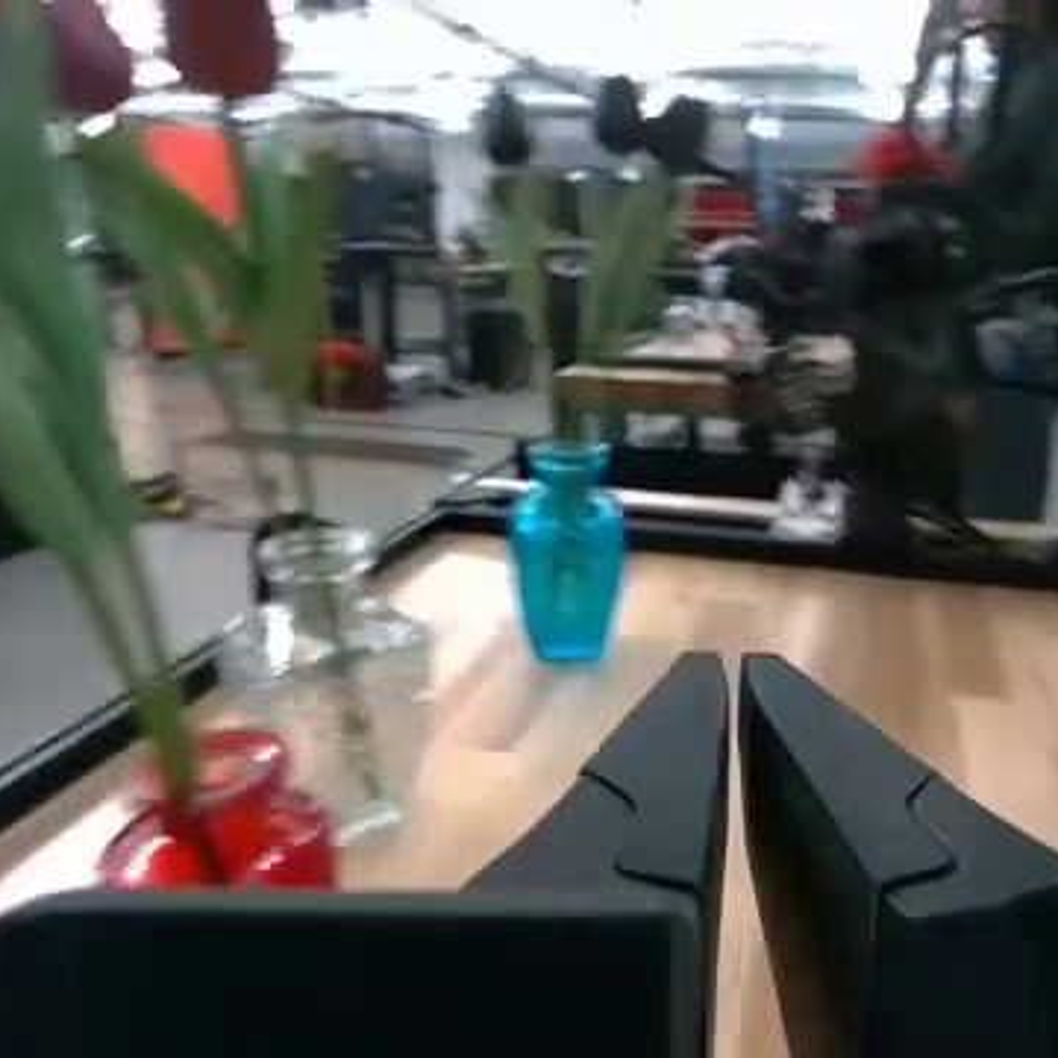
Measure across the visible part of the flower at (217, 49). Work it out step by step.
Real span ≈ 2.8 cm
Endpoints: (168, 49), (280, 49)
Apparent span = 280 − 168 = 112 px
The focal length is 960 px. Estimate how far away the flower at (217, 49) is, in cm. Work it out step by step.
Distance from the camera = focal length × real span / apparent span = 960 × 2.8 / 112 = 24.0 cm
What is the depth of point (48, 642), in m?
2.56
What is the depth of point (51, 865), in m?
0.38
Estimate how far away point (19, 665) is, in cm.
242.2
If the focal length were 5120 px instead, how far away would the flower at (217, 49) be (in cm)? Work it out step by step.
Distance from the camera = focal length × real span / apparent span = 5120 × 2.8 / 112 = 128.0 cm
